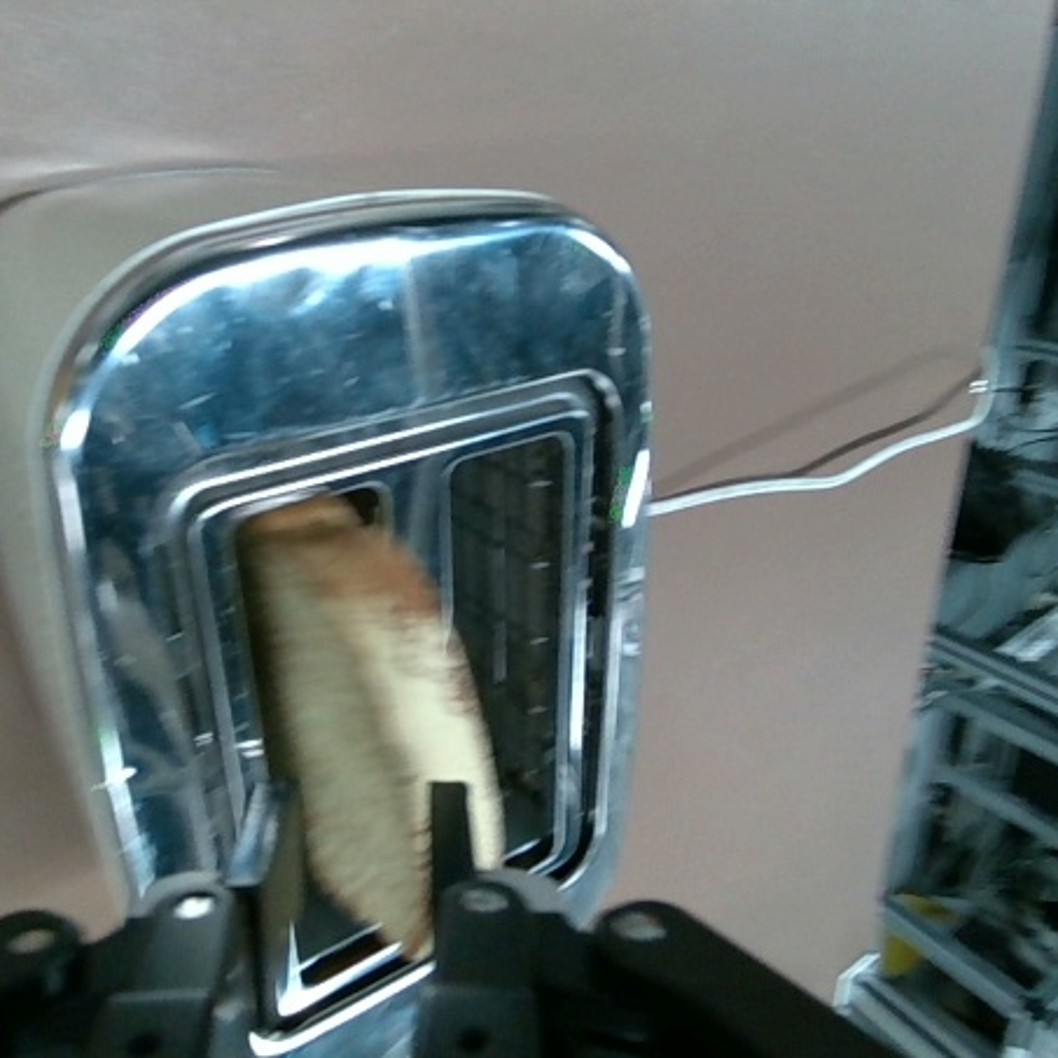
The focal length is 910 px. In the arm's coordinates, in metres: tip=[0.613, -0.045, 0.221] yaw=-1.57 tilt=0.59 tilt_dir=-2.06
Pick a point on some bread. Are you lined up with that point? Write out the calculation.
Bread: pixel (363, 673)
Going straight down, the gripper lands at: (279, 721)
Error right in the image ≈ 0.013 m
Error up in the image ≈ 0.015 m
Image right, in the arm's axes = (cos(yaw), sin(yaw)) = (cos(-1.57), sin(-1.57)) = (0.001, -1.000)
Image up, in the arm's axes = (-sin(yaw), cos(yaw)) = (1.000, 0.001)
Move = error right · image right + error up · image up = 0.013 · (0.001, -1.000) + 0.015 · (1.000, 0.001) = (0.015, -0.013) m
Target = tip + move = (0.613, -0.045) + (0.015, -0.013) = (0.628, -0.058) m
Distance to move = √(0.015² + (-0.013)²) = 0.01985 m
Lined up (within 0.02 m)? 0.01985 < 0.02, so yes
